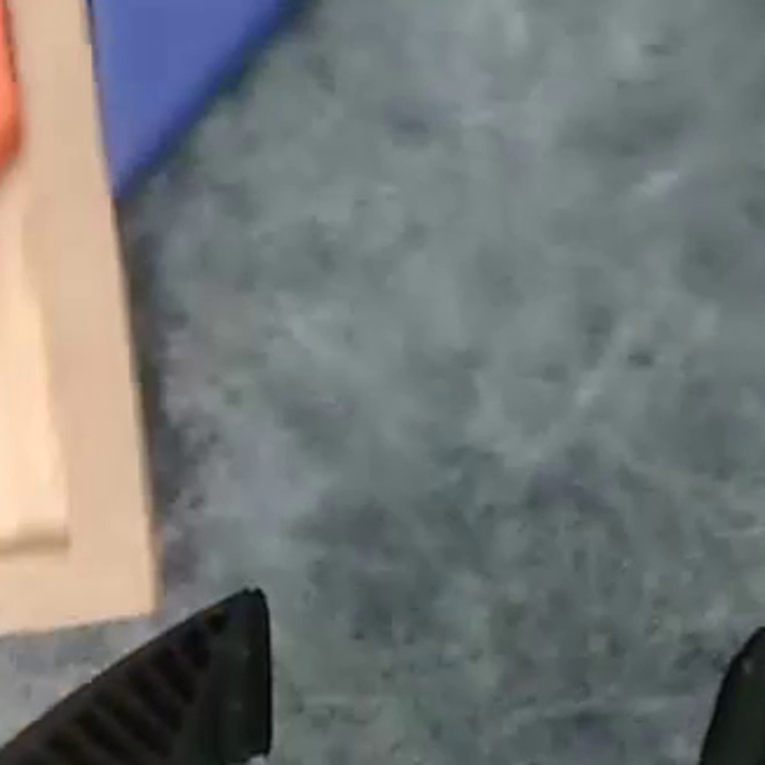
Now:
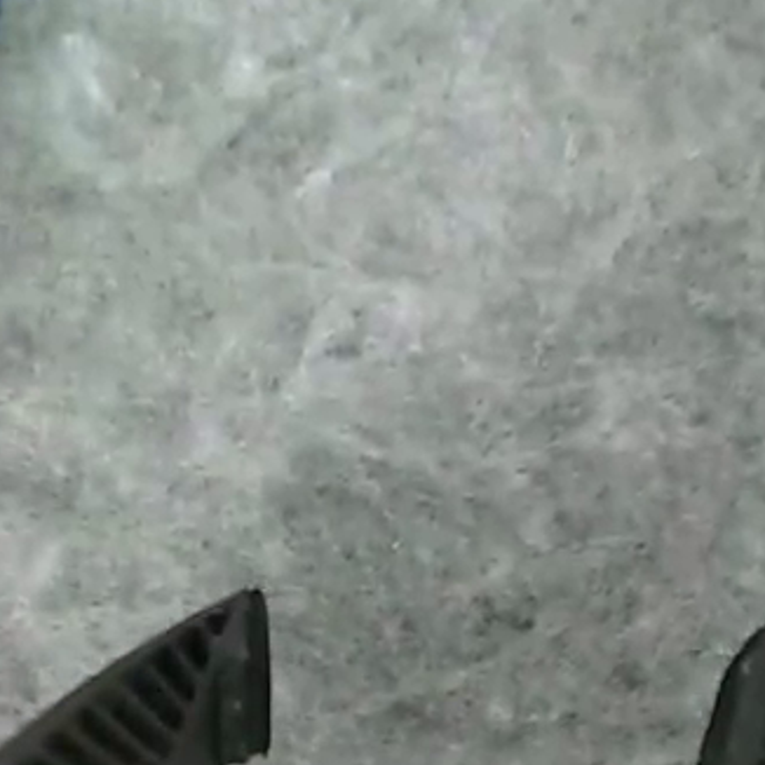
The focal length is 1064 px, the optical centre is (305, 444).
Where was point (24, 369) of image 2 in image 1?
[317, 285]
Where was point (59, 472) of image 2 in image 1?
[328, 403]
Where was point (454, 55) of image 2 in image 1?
out of view
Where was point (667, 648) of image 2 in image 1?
out of view
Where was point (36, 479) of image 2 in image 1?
[301, 402]
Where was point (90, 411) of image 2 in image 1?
[371, 346]
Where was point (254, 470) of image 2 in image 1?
[520, 449]
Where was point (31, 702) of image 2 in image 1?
hidden
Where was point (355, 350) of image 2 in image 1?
[652, 354]
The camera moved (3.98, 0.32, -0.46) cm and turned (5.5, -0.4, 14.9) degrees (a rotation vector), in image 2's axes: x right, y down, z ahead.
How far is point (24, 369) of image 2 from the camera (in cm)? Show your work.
Match in image 1: (317, 285)
Lens distortion: small
Corrected for the turn = (317, 285) rotated by (-5.5, 0.4, -14.9) degrees = (296, 388)
Shift in x = 296 - 24 = 272 px
Pixels from centre = 296 - 305 = -9 px
Depth = (focal length * move right - pixels from centre * move ahead) / shift = (1064 * 3.98 - (-9) * (-0.46)) / 272 = (4234.72 - 4.14) / 272 = 4230.58 / 272 = 15.6 cm
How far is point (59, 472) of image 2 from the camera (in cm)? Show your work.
Match in image 1: (328, 403)
Lens distortion: small
Corrected for the turn = (328, 403) rotated by (-5.5, 0.4, -14.9) degrees = (337, 499)
Shift in x = 337 - 59 = 278 px
Pixels from centre = 337 - 305 = 32 px
Depth = (focal length * move right - pixels from centre * move ahead) / shift = (1064 * 3.98 - 32 * (-0.46)) / 278 = (4234.72 - (-14.72)) / 278 = 4249.44 / 278 = 15.3 cm
